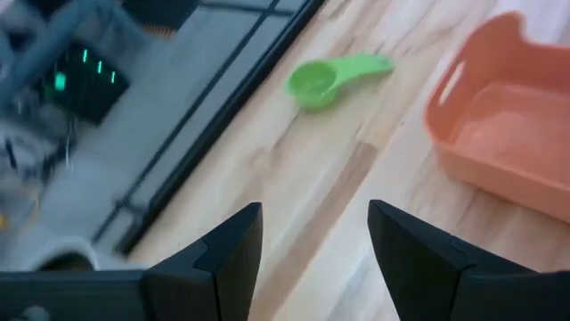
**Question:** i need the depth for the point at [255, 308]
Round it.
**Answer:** 30 cm from the camera.

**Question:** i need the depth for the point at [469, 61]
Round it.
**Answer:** 28 cm from the camera.

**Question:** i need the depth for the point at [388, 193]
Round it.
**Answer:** 30 cm from the camera.

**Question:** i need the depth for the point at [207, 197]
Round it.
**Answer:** 40 cm from the camera.

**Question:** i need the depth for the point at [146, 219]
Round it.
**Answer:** 42 cm from the camera.

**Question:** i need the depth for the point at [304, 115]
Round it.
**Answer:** 41 cm from the camera.

